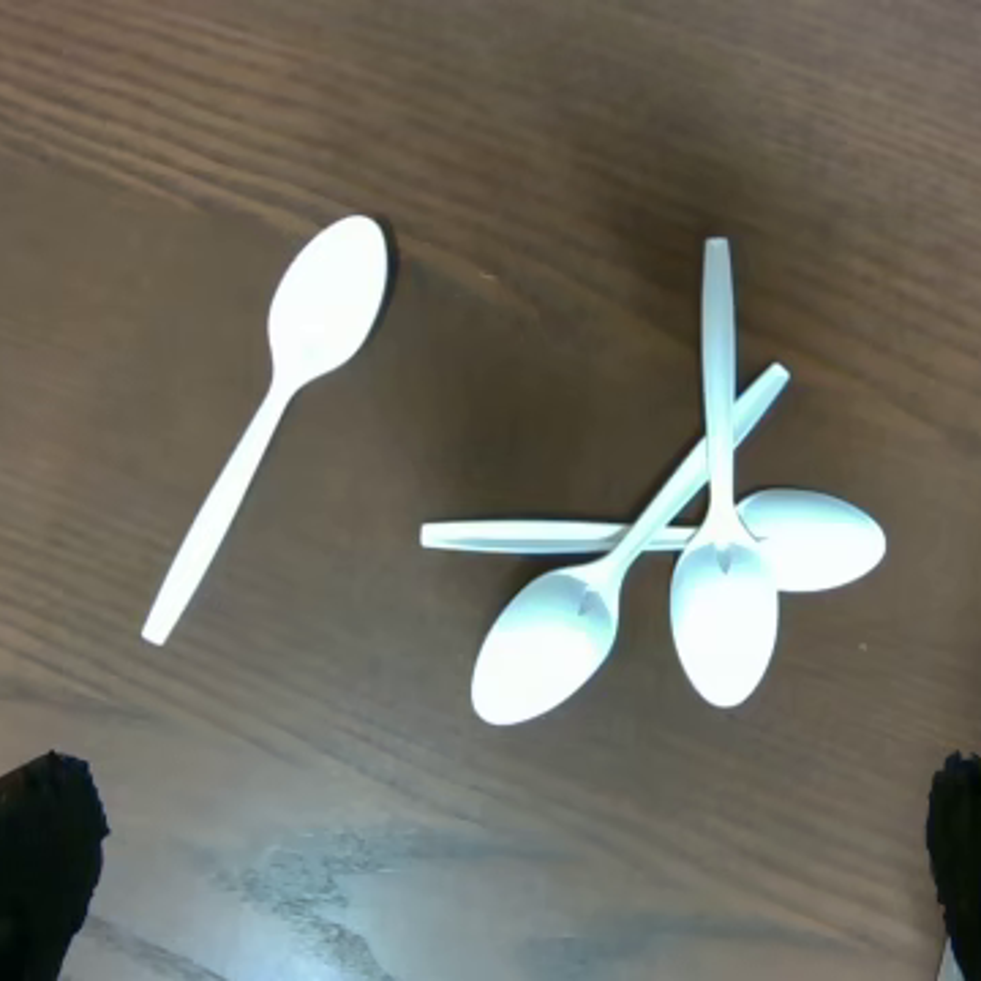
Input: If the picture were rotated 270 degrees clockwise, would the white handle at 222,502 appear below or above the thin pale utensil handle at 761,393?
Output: below
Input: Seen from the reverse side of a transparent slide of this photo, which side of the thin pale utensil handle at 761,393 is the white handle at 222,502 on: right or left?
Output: right
